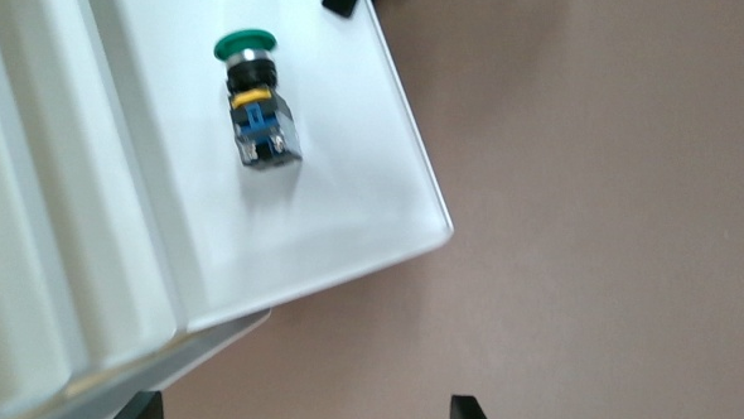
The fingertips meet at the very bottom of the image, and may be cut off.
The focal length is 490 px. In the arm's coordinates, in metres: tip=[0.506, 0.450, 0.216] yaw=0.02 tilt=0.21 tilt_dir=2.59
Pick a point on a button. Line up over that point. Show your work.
Button: pixel (255, 96)
Where the gripper would land: (378, 304)
Error right in the image: about -0.060 m
Error up in the image: about 0.138 m
Image right, in the arm's axes = (cos(yaw), sin(yaw)) = (cos(0.02), sin(0.02)) = (1.000, 0.020)
Image up, in the arm's axes = (-sin(yaw), cos(yaw)) = (-0.020, 1.000)
Move = error right * image right + error up * image up = -0.060 * (1.000, 0.020) + 0.138 * (-0.020, 1.000) = (-0.063, 0.137) m
Target = tip + move = (0.506, 0.450) + (-0.063, 0.137) = (0.443, 0.587) m
Length of the move = sqrt((-0.063)^2 + 0.137^2) = 0.151 m
Already lined up (within 0.02 m)? 0.151 >= 0.02, so no
